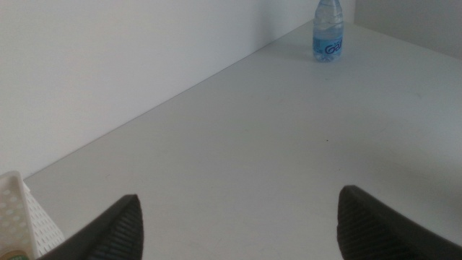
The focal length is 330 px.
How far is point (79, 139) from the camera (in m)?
0.673
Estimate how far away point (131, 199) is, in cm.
11.1
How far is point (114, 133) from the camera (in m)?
0.697
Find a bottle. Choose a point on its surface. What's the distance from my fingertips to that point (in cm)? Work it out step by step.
Where the fingertips would meet: pixel (241, 215), depth ≈ 11.9 cm
Bottle: pixel (328, 28), depth ≈ 70.7 cm
Forward = object depth − fingertip depth = 70.7 − 11.9 = 58.8 cm
Right of the fingertips ≈ 20.6 cm
Down from the fingertips ≈ -24.9 cm
Distance = √(forward² + right² + down²) = √(58.8² + 20.6² + (-24.9)²) = 67.1 cm
